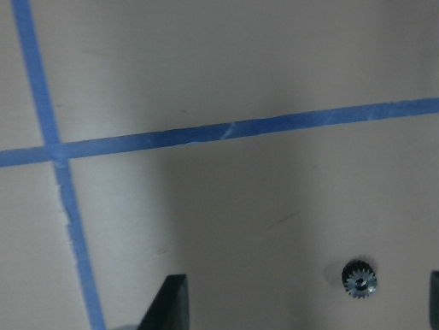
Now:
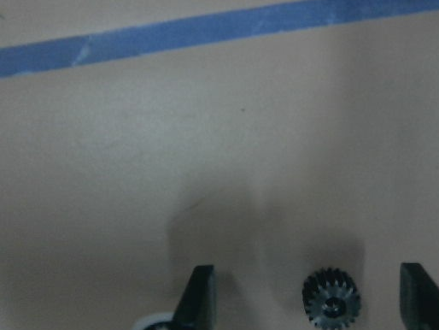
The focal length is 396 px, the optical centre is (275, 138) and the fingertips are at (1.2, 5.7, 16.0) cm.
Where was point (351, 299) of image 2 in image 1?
[371, 280]
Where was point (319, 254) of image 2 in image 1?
[353, 252]
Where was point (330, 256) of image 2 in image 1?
[359, 254]
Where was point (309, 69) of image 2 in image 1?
[355, 145]
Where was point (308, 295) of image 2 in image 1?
[346, 276]
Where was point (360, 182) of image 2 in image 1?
[380, 211]
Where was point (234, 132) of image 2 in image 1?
[309, 179]
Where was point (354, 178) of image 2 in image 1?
[376, 208]
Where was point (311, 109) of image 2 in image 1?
[354, 167]
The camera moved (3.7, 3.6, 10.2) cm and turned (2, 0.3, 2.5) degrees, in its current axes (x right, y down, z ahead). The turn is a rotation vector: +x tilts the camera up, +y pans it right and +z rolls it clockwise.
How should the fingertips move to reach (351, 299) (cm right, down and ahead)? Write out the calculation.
Same point in image 1: (371, 280)
Lens distortion: small, but the parallax is too slight for a reliable depth
Depth by eye ~ 15.9 cm
Right of the camera = (x - centre x) * depth / focal length = (351 - 275) * 15.9 / 396 = 3.1 cm
Down from the camera = (y - centre y) * depth / focal length = (299 - 138) * 15.9 / 396 = 6.5 cm
Offset = (right, down, depth) - fingertips = (3.1, 6.5, 15.9) - (1.2, 5.7, 16.0) = (1.9, 0.8, -0.1) cm
Would closing now pinch that exact spot? yes
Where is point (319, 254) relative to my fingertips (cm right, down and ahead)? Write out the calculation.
Same point in image 1: (353, 252)
Lens distortion: small
Corrected for the turn = (353, 252) rotated by (-2, -0.3, -2.5) degrees = (357, 263)
Shift in x = 357 - 319 = 38 px
Pixels from centre = 357 - 275 = 82 px
Depth = (focal length * move right - pixels from centre * move ahead) / shift = (396 * 3.7 - 82 * 10.2) / 38 = (1465.2 - 836.4) / 38 = 628.8 / 38 = 16.5 cm
Right of the camera = (x - centre x) * depth / focal length = (319 - 275) * 16.5 / 396 = 1.8 cm
Down from the camera = (y - centre y) * depth / focal length = (254 - 138) * 16.5 / 396 = 4.8 cm
Offset = (right, down, depth) - fingertips = (1.8, 4.8, 16.5) - (1.2, 5.7, 16.0) = (0.6, -0.9, 0.5) cm
Would closing now pinch that exact spot? maybe
